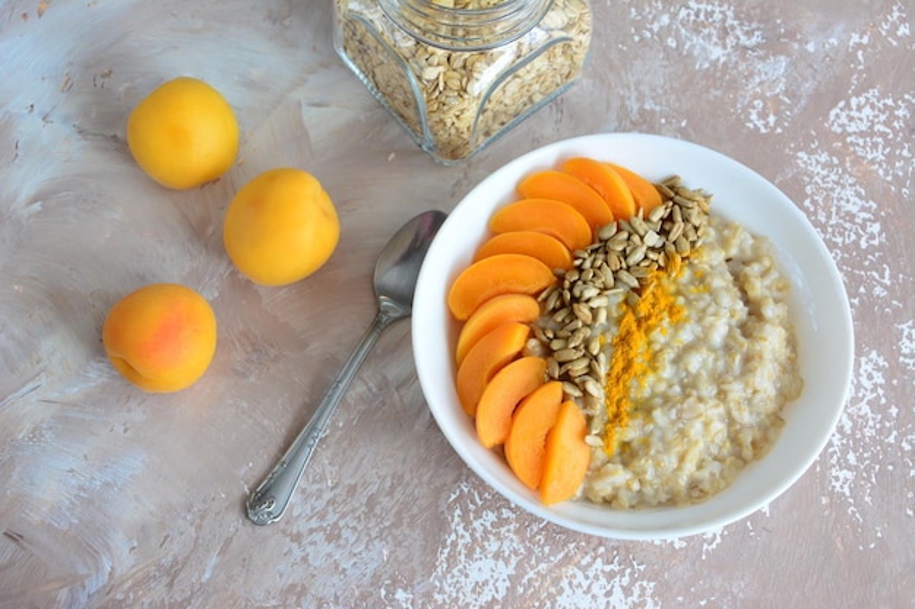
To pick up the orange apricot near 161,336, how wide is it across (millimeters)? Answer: 46 mm
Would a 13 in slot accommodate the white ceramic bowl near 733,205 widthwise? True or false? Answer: True
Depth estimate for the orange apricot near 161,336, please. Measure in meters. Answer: 0.548 m
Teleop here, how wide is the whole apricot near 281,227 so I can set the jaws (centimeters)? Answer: 4.8 cm
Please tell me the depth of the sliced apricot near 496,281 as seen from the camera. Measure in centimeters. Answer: 55.0 cm
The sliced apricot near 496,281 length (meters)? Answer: 0.042 m
